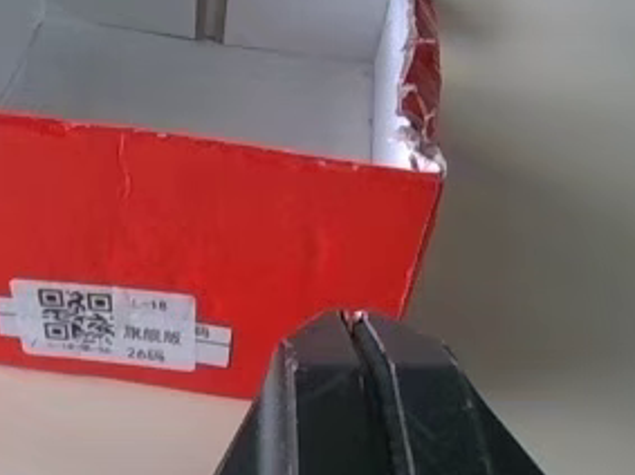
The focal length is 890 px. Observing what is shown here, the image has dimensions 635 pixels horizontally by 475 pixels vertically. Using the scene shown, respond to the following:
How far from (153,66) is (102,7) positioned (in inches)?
1.39

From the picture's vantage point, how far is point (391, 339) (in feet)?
0.290

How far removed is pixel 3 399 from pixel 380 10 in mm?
207

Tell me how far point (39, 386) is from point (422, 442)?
0.168 meters

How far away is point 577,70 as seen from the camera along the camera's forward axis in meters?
0.380

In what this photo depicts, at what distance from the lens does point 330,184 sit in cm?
18.1

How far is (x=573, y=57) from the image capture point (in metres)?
0.388

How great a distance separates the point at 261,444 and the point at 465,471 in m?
0.017

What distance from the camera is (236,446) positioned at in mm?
75

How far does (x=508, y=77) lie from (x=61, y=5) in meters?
0.180

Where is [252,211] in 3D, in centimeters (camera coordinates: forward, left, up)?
(18.5, 1.4, 0.5)

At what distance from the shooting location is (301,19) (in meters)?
0.344

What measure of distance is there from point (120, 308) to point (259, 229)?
0.135ft

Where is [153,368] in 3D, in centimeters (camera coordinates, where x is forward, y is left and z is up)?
(21.8, 4.1, -3.3)

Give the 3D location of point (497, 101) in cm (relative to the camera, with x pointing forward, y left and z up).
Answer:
(35.3, -7.0, 5.3)

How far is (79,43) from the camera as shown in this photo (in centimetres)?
34.0

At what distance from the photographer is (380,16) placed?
0.342 meters

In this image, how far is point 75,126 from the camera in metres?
0.174
